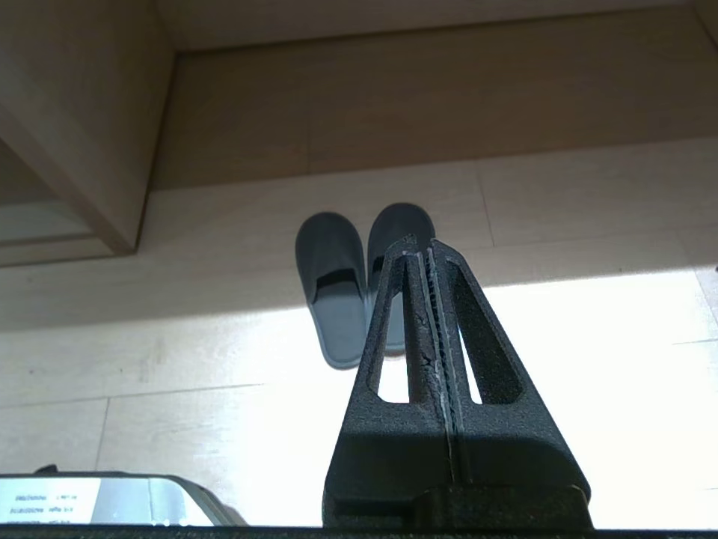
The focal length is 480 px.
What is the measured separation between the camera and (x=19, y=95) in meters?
0.608

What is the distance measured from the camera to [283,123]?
974 millimetres

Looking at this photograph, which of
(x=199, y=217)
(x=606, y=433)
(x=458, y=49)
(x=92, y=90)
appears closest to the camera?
(x=606, y=433)

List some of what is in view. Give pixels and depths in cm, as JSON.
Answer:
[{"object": "slippers", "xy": [345, 284], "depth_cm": 76.8}]

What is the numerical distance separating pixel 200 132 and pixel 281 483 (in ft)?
2.257

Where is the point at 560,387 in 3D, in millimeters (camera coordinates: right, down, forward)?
(290, 169, 676)

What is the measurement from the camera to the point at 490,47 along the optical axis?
1.022 meters

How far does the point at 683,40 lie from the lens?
97.5cm

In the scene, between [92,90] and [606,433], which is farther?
[92,90]

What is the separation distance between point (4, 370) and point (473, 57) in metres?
1.031

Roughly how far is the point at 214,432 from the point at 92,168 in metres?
0.433

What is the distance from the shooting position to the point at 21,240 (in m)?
0.812

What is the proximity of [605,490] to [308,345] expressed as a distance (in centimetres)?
45.5

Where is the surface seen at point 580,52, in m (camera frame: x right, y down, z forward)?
(0.469, -0.458, 0.990)

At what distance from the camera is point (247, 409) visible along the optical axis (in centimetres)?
71.1

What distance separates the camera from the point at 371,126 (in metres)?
0.949

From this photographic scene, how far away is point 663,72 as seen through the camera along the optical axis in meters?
0.941

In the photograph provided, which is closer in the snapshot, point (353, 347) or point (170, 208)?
point (353, 347)
